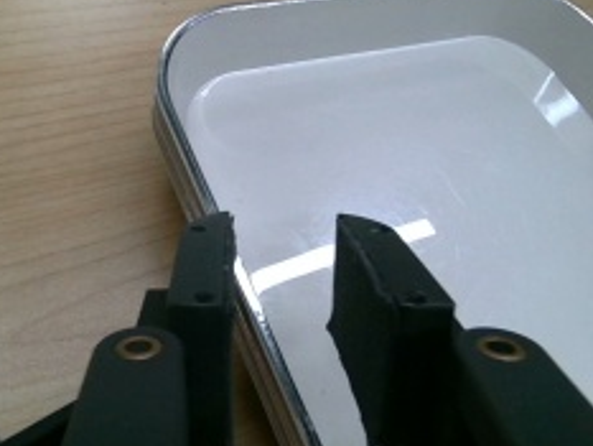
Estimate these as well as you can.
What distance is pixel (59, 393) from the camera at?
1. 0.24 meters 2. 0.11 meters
2. 0.11 meters
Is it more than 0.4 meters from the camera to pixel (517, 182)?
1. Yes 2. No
2. No
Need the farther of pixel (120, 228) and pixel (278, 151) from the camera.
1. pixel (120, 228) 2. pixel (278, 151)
2. pixel (278, 151)
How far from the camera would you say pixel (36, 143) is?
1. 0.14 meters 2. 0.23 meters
1. 0.14 meters
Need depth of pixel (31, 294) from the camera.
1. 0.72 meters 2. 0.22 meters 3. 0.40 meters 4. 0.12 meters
4. 0.12 meters
